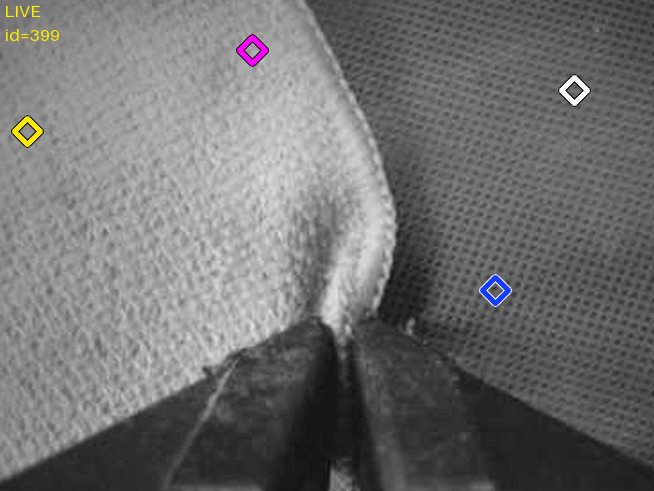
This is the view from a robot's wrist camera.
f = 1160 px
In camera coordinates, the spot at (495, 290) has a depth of 6.2 inches.
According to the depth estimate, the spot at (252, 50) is 6.1 inches from the camera.
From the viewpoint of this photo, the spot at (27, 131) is 6.1 inches away.
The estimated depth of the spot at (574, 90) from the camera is 6.4 inches.
